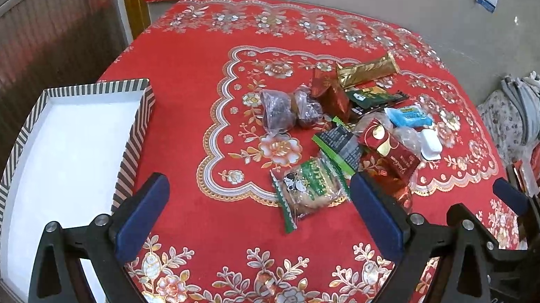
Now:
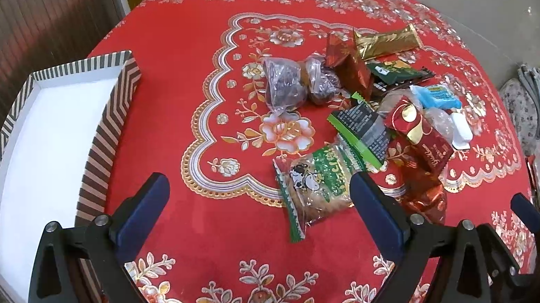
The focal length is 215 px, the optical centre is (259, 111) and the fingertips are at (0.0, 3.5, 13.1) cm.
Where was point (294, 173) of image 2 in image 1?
[286, 179]
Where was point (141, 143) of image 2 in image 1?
[160, 158]
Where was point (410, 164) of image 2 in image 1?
[381, 173]
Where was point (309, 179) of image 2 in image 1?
[298, 183]
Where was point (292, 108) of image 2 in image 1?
[284, 130]
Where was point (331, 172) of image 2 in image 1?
[315, 178]
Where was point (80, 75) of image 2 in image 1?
[97, 96]
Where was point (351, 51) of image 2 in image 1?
[332, 82]
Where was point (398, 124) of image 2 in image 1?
[370, 141]
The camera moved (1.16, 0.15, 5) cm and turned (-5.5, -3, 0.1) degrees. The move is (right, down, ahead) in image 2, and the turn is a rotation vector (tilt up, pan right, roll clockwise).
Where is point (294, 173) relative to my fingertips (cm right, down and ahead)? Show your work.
Same point in image 1: (286, 179)
Lens distortion: too large to triangulate
Depth by eye: about 14.2 cm
Right of the camera: about 2.4 cm
Down from the camera: about 4.3 cm
Offset = (right, down, depth) - fingertips = (2.4, 4.3, 14.2) - (0.0, 3.5, 13.1) = (2.4, 0.8, 1.1) cm
Is that point where the fingertips would close? maybe
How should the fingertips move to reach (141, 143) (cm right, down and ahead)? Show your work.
Same point in image 1: (160, 158)
Lens distortion: too large to triangulate
Depth by eye: about 17.5 cm
Right of the camera: about -10.9 cm
Down from the camera: about 3.0 cm
Offset = (right, down, depth) - fingertips = (-10.9, 3.0, 17.5) - (0.0, 3.5, 13.1) = (-10.9, -0.5, 4.4) cm
Is that point where the fingertips would close? no
